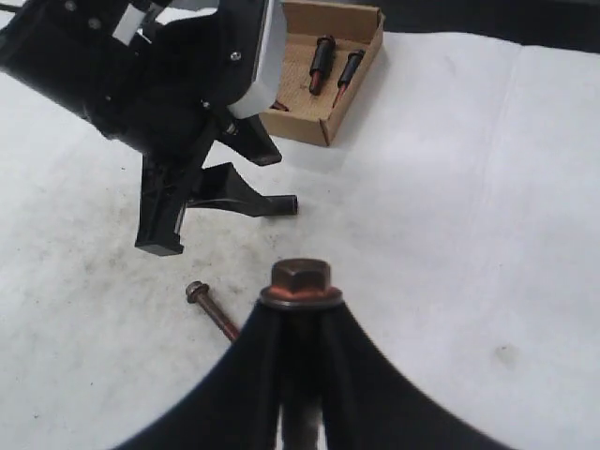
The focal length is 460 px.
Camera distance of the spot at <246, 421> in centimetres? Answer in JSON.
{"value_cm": 6.6}
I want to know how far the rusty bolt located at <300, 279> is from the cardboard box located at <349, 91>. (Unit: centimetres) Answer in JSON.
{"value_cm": 35.1}
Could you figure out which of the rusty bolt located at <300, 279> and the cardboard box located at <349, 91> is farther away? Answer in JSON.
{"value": "cardboard box"}
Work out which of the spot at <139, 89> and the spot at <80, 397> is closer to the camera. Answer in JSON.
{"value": "spot at <139, 89>"}
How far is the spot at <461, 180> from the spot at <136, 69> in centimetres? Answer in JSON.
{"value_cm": 26.9}
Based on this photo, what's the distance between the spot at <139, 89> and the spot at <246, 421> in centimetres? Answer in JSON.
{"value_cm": 20.7}
